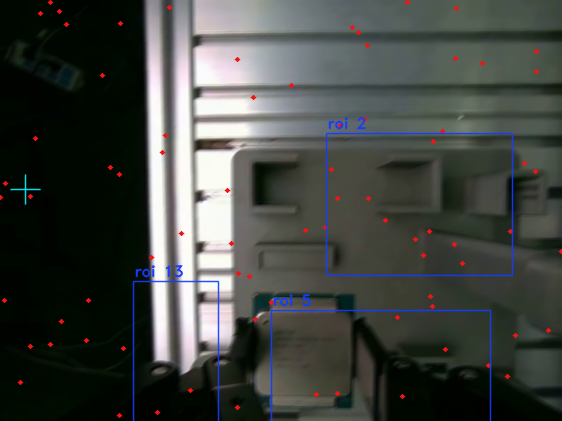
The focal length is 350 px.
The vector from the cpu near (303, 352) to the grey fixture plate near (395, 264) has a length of 14cm.
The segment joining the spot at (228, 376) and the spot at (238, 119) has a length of 21cm.
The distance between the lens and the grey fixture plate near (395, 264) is 26cm.
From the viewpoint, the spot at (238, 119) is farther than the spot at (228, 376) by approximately 17cm.
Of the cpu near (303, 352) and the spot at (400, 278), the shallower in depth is the cpu near (303, 352).
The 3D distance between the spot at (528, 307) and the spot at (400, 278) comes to 13cm.
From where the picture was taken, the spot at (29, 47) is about 107cm away.
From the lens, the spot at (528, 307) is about 14cm away.
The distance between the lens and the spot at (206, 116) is 27cm.
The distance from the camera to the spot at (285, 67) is 27cm.
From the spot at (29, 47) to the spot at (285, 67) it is 119cm.
